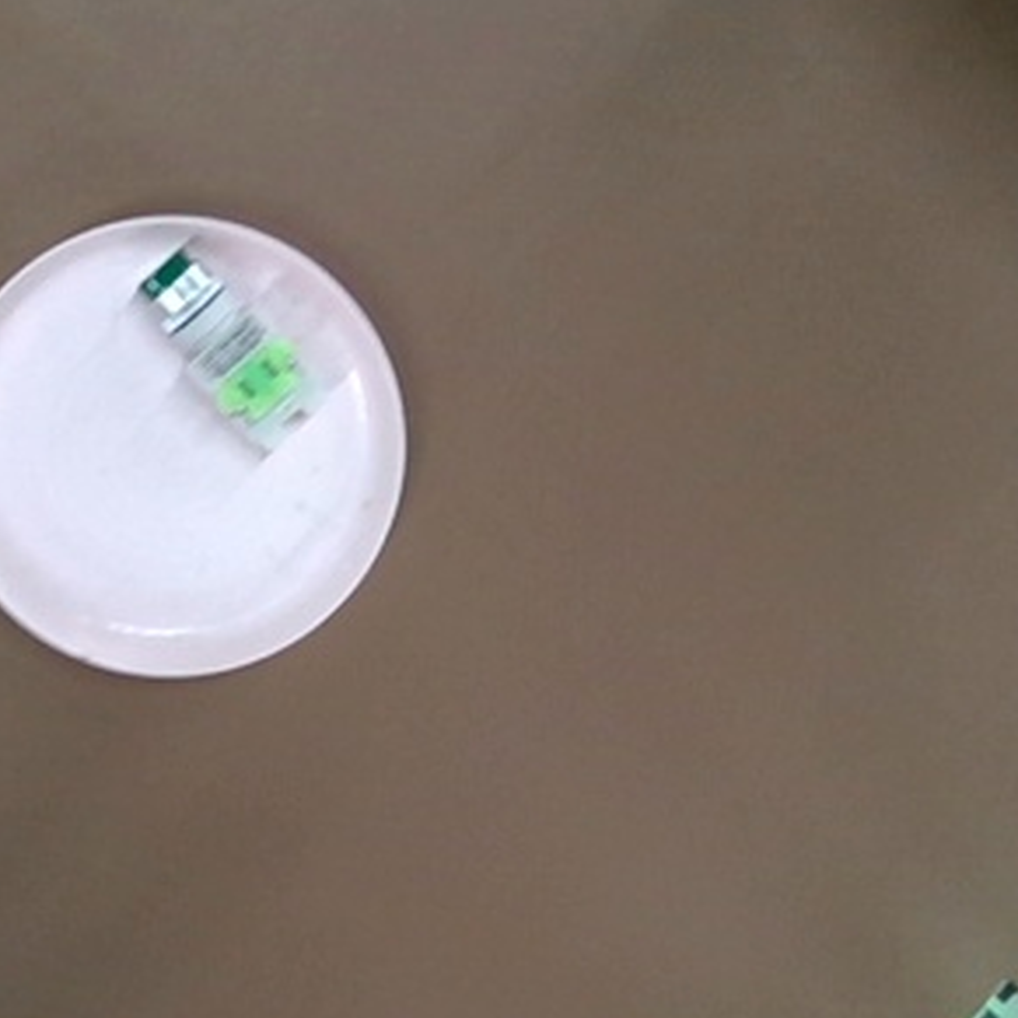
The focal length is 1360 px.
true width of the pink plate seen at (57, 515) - 186 mm
